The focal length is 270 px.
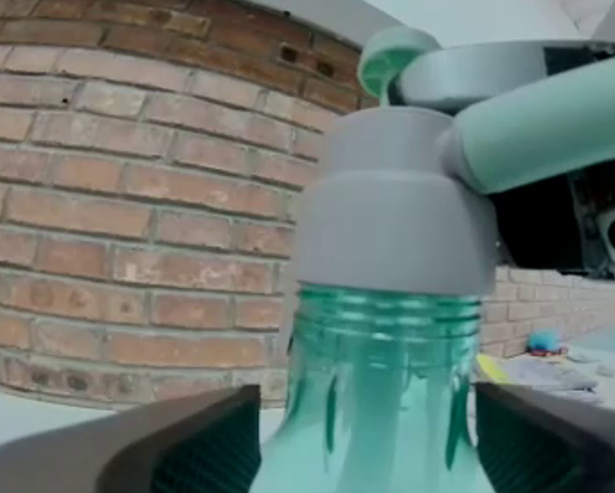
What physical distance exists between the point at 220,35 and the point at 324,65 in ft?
0.666

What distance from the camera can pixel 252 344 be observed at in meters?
0.420

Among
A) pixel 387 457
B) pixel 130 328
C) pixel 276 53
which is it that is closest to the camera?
pixel 387 457

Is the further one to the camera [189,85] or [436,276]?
[189,85]

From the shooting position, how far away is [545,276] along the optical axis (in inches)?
29.06

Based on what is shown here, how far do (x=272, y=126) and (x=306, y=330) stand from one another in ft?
1.474

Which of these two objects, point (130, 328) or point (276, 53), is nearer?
point (130, 328)

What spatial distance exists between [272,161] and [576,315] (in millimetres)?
1414

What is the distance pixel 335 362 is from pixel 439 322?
0.029 metres

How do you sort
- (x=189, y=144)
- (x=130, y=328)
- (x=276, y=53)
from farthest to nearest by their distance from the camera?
(x=276, y=53), (x=189, y=144), (x=130, y=328)

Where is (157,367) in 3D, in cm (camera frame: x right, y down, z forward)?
(-22.6, 17.1, 37.3)

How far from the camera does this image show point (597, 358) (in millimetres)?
502

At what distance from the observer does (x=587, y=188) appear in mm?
89

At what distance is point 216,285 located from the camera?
412mm

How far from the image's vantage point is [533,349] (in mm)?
649

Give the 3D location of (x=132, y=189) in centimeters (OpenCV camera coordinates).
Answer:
(-25.8, -8.2, 38.3)

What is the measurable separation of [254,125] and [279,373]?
40.9cm

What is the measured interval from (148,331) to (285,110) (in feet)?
1.353

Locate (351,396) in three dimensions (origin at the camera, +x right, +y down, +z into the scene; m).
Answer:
(0.010, 0.038, 0.063)

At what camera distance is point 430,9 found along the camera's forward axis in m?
0.418

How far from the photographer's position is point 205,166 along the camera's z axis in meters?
0.420

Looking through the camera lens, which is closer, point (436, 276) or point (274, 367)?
point (436, 276)

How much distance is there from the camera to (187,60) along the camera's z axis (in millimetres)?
414
